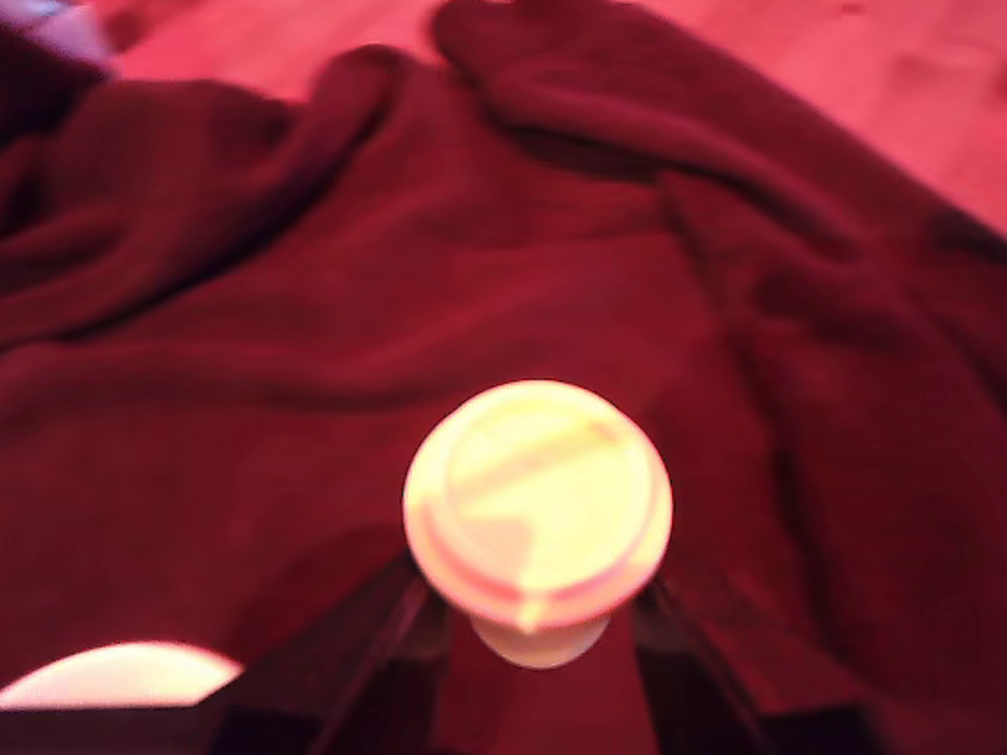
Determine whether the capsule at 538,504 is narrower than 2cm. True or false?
False.
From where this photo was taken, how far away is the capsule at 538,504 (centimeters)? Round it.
11cm.
